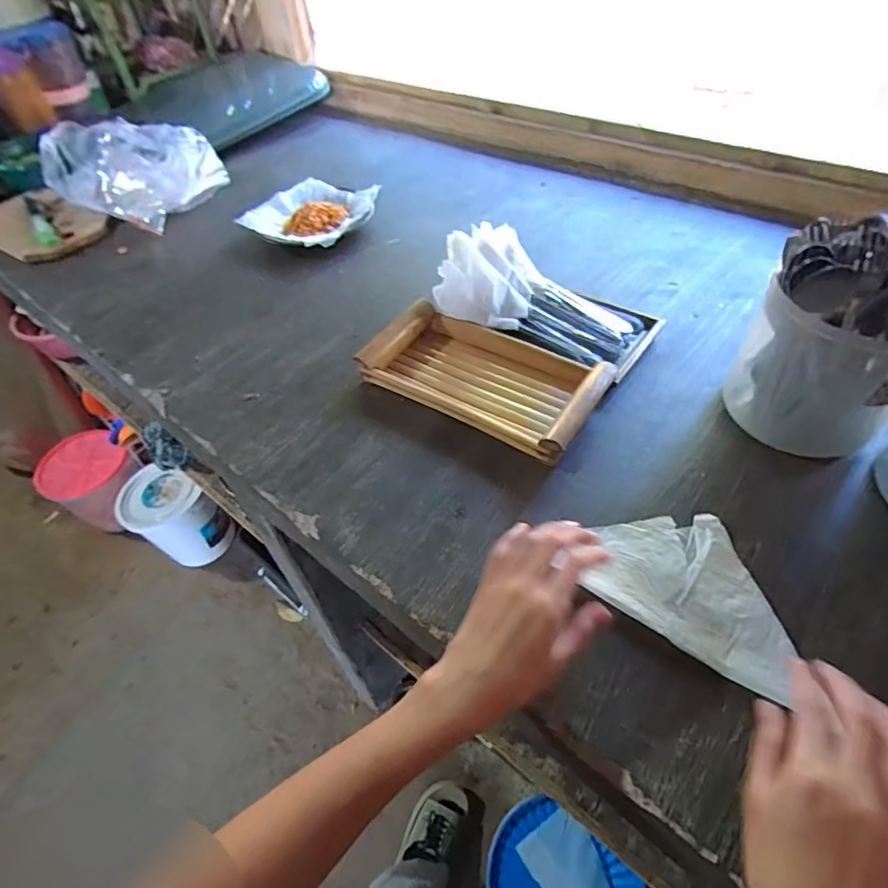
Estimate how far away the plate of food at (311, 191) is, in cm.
80.7
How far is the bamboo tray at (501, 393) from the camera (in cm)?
54.4
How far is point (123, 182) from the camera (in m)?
0.825
